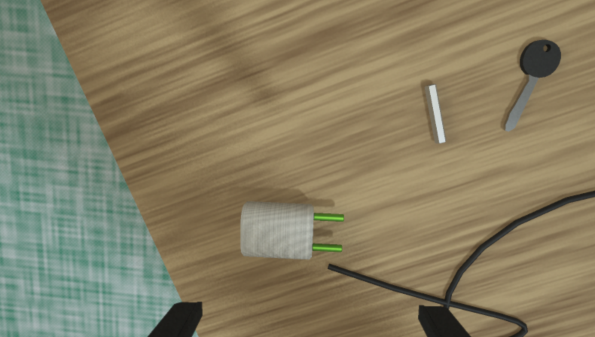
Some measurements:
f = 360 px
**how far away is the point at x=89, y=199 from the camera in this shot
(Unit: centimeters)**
22.7

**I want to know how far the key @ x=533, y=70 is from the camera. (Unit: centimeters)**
19.5

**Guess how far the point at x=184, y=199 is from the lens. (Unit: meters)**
0.224

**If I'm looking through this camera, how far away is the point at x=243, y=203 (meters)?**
0.222

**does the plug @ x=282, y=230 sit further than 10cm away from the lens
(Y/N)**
Y

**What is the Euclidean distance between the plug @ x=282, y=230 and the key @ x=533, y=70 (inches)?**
6.3

